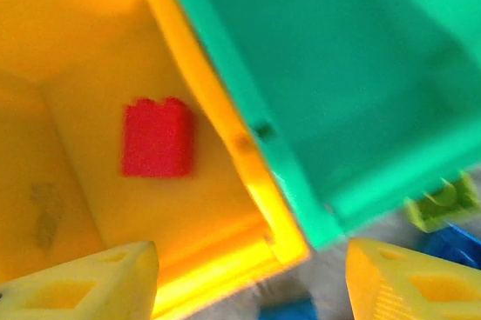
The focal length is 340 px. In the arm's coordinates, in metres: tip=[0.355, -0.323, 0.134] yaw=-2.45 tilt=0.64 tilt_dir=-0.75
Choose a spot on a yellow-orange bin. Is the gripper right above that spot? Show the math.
Yellow-orange bin: pixel (93, 34)
Spot straight below the gripper: (262, 233)
Offset right in the image: about -0.102 m
Offset up in the image: about 0.113 m
Image right, in the arm's axes = (cos(yaw), sin(yaw)) = (cos(-2.45), sin(-2.45)) = (-0.770, -0.638)
Image up, in the arm's axes = (-sin(yaw), cos(yaw)) = (0.638, -0.770)
Move = offset right * image right + offset up * image up = -0.102 * (-0.770, -0.638) + 0.113 * (0.638, -0.770) = (0.151, -0.022) m
Goal = tip + move = (0.355, -0.323) + (0.151, -0.022) = (0.506, -0.345) m
Distance to move = sqrt(0.151^2 + (-0.022)^2) = 0.153 m
Lined up (within 0.02 m)? 0.153 >= 0.02, so no
